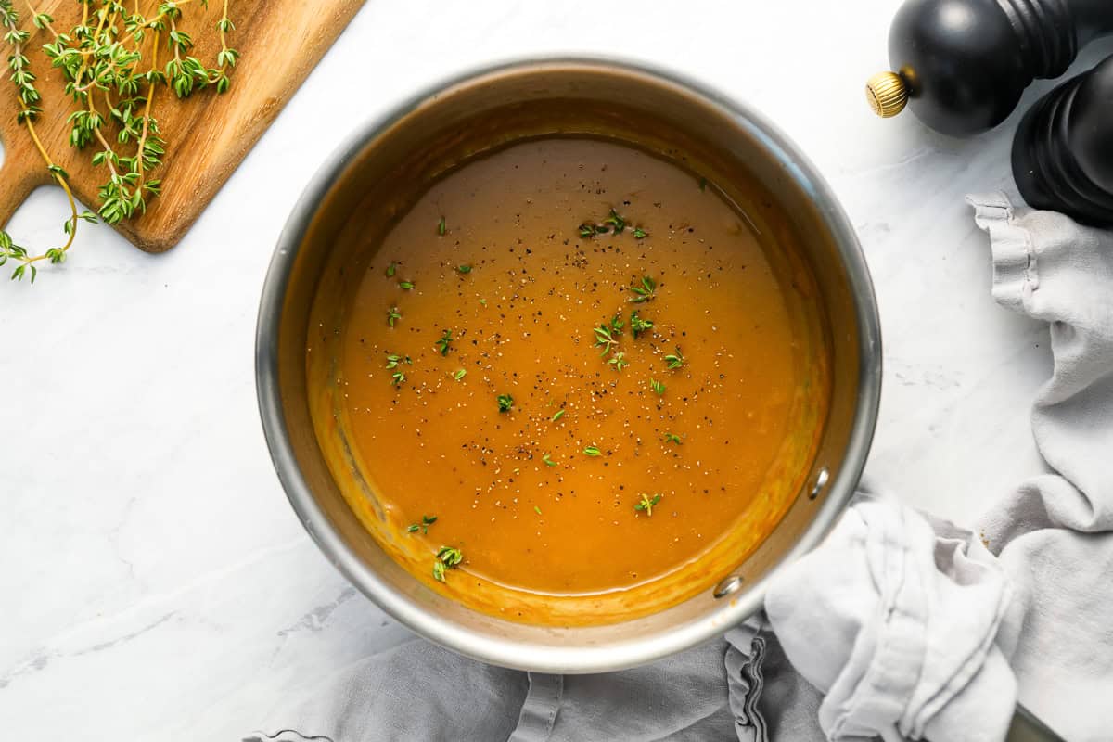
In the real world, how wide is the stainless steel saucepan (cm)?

Around 20.7 centimetres across.

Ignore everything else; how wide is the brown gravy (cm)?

Something like 18.1 centimetres.

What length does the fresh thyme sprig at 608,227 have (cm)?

About 2.5 centimetres.

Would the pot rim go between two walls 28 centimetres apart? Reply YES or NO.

YES

